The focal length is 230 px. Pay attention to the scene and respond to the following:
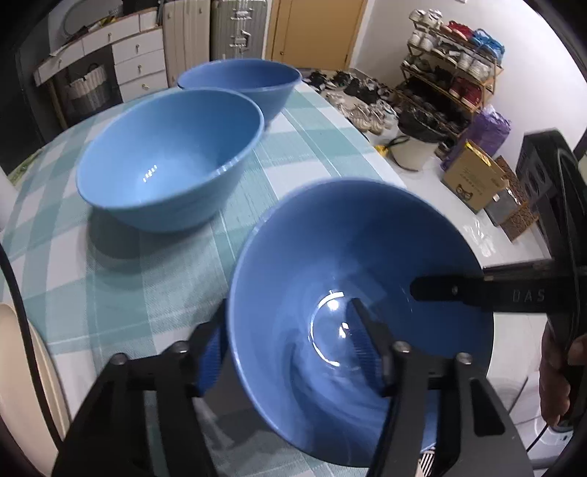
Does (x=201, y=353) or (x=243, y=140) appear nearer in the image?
(x=201, y=353)

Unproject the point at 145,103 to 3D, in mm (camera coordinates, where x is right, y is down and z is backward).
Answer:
(-147, -142, -157)

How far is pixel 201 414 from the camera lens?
12.0 cm

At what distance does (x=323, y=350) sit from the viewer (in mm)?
147

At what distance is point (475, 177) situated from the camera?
2.712ft

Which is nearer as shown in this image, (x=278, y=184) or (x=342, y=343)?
(x=342, y=343)

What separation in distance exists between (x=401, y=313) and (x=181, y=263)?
0.190 m

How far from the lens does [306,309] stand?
156 mm

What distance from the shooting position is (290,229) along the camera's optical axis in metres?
0.148

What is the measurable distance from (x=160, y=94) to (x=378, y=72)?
6.721 feet

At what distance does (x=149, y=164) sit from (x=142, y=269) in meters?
0.111

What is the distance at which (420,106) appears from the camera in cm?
109.6

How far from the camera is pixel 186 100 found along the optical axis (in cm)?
17.7

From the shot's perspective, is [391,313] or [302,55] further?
[302,55]

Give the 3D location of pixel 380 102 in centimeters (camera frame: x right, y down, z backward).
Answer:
(56.3, -90.2, -114.1)

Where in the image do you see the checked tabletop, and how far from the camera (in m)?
(120, 279), 0.160 m

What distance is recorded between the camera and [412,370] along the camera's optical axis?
5.8 centimetres

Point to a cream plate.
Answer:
(21, 366)

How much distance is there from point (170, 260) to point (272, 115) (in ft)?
0.694
